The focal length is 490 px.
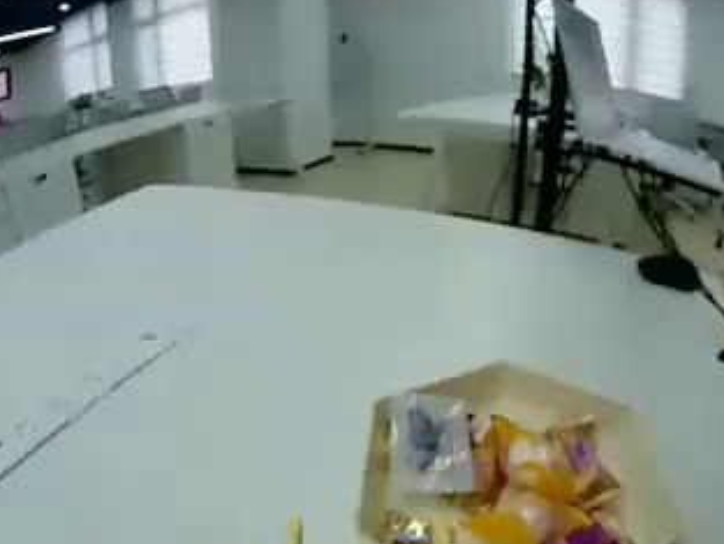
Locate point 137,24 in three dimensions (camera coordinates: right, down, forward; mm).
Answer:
(-2781, -3263, 5190)

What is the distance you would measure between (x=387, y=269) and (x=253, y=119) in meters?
4.064

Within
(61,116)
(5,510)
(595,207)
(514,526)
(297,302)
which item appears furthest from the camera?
(61,116)

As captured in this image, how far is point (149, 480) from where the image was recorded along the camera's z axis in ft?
0.997

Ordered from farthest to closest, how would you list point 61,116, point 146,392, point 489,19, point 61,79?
1. point 61,79
2. point 489,19
3. point 61,116
4. point 146,392

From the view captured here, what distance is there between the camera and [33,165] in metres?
1.976

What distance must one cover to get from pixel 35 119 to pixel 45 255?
324.7cm

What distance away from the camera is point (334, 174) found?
427.4 centimetres

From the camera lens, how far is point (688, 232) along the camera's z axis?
289.0 cm

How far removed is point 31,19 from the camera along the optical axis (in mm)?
5044

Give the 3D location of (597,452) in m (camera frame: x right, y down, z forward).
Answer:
(0.172, 0.125, 0.307)

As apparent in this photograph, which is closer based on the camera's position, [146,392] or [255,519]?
[255,519]

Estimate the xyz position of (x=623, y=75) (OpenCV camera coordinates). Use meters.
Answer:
(2.274, -1.833, 3.654)

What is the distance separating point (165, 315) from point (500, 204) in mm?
2219

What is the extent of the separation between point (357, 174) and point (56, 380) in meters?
3.959

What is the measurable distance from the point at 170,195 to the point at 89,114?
4.369 metres

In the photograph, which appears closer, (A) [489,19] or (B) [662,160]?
(B) [662,160]

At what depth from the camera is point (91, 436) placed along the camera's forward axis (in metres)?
0.343

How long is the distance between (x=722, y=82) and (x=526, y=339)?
4.485 meters

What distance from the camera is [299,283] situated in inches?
22.83

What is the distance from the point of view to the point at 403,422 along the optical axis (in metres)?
0.317

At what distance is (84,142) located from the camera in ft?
8.419

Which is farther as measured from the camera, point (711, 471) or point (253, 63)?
point (253, 63)
